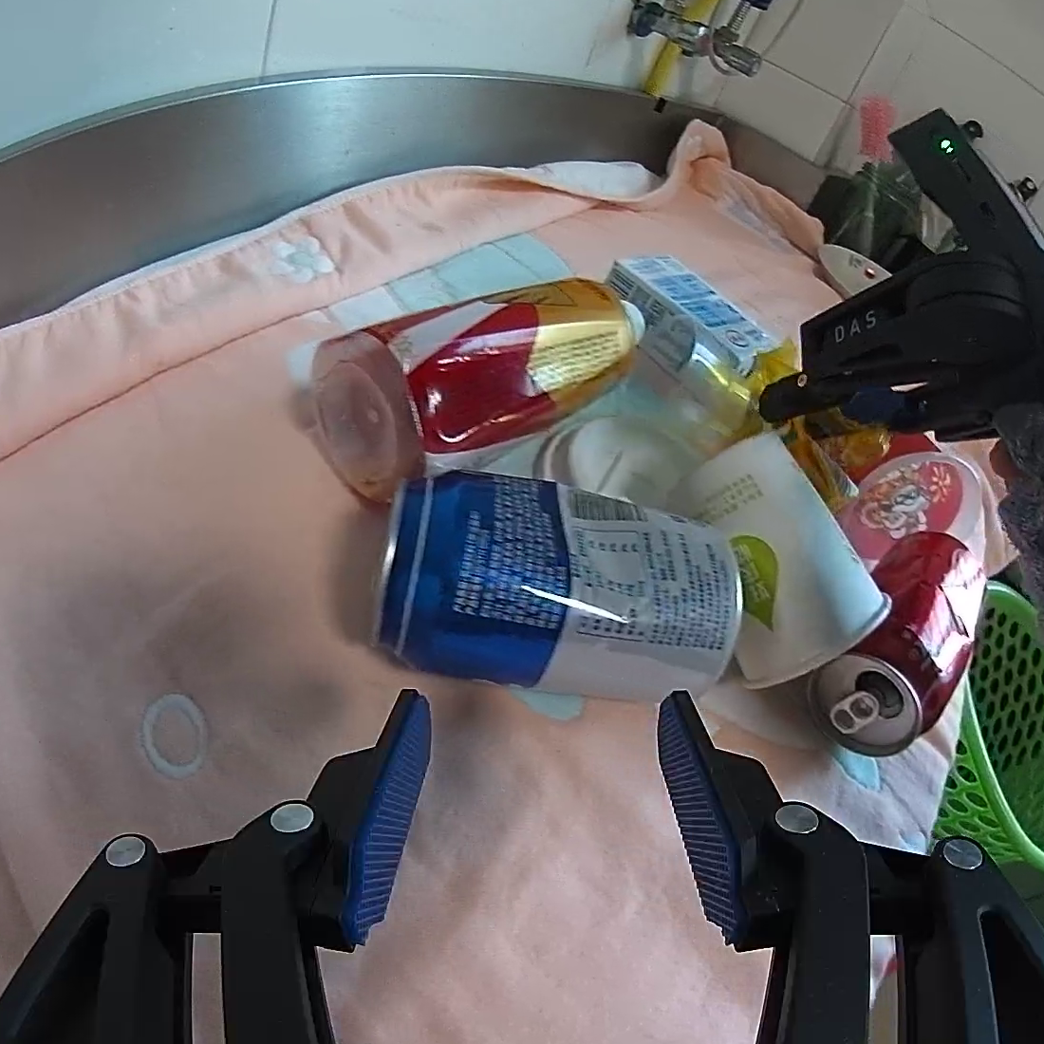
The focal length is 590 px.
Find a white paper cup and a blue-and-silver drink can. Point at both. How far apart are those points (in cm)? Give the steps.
White paper cup: at (811, 597), depth ≈ 19.1 cm
Blue-and-silver drink can: at (537, 584), depth ≈ 15.9 cm
Offset across the image ≈ 9.6 cm
Depth offset = 19.1 - 15.9 = 3.2 cm
Total distance = √(offset across the image² + depth offset²) = √(9.6² + 3.2²) = 10.1 cm
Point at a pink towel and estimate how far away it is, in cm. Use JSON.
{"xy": [78, 567], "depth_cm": 17.0}
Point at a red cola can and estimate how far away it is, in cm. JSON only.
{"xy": [874, 699], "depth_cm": 20.5}
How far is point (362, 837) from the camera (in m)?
0.075
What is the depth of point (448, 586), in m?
0.154
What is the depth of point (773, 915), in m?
0.062
